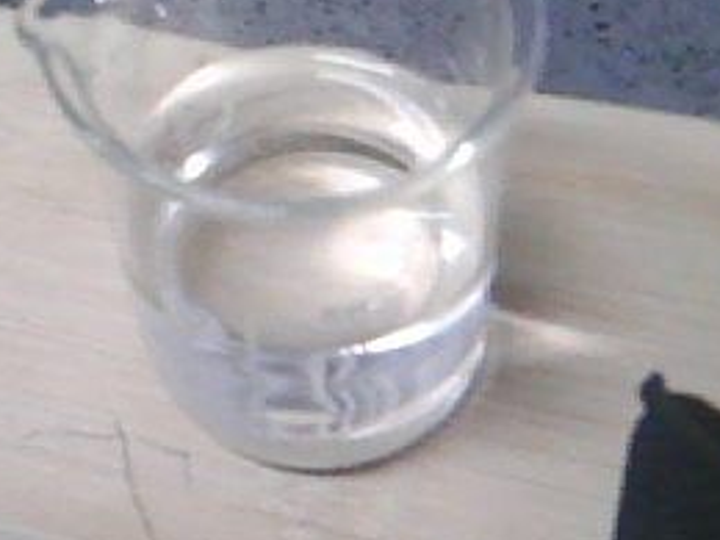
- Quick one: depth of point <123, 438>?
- I'd say 0.172 metres.
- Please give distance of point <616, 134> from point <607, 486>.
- 0.054 metres
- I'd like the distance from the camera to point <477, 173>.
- I'd say 0.179 metres.
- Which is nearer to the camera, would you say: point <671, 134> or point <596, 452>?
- Looks like point <596, 452>.
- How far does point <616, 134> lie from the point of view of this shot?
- Looks like 0.197 metres.
